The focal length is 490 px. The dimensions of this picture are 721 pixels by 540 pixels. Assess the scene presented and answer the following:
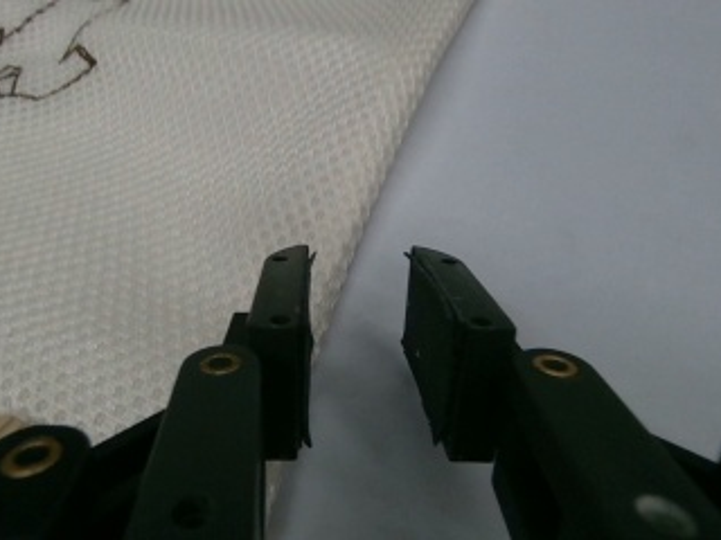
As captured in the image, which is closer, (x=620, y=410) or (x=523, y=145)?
(x=620, y=410)

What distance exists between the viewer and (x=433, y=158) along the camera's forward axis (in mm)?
149

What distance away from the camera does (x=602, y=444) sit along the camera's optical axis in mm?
58

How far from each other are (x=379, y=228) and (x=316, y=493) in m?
0.069

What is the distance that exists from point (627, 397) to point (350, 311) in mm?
65

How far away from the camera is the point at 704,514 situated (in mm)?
49

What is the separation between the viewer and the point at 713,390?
11.5cm

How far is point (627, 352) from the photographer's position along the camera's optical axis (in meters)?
0.119

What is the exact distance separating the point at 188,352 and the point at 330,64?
0.353ft

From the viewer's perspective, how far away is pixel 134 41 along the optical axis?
0.575 ft

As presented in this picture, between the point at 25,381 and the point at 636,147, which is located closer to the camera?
the point at 25,381

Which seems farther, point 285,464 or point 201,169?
point 201,169

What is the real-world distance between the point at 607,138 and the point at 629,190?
0.020m

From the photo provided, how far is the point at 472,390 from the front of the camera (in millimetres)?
76

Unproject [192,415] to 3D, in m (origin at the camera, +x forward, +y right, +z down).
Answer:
(0.059, -0.021, 0.018)

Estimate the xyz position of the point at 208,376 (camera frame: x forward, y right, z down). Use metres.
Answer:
(0.066, -0.021, 0.015)

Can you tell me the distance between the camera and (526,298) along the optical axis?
12.6cm
